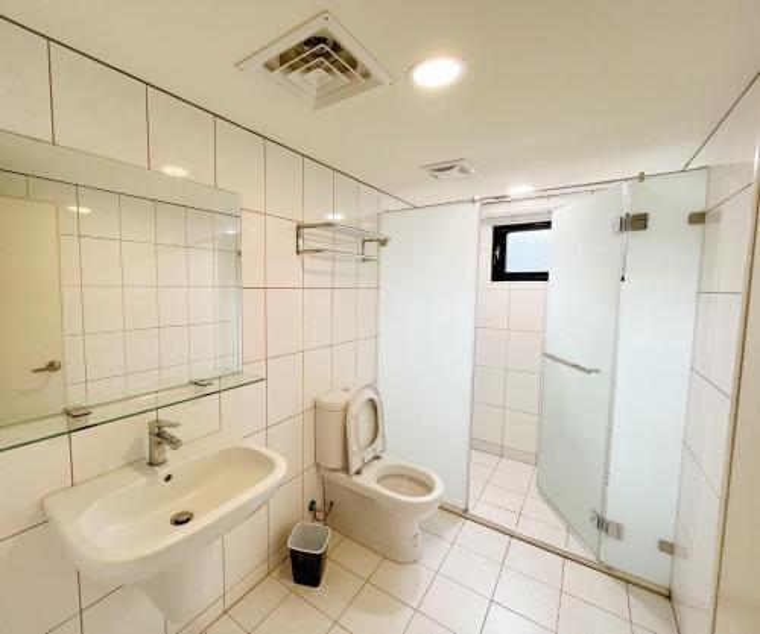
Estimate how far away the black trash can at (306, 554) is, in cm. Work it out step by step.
Opposite edges: (312, 521), (300, 585)
Real size ≈ 29.8 cm
Size in the image = √((312 − 300)² + (585 − 521)²) = 65 px
Focal length ≈ 330 px
Distance = focal length × real size ÷ size in the image = 330 × 29.8 ÷ 65 = 151.3 cm
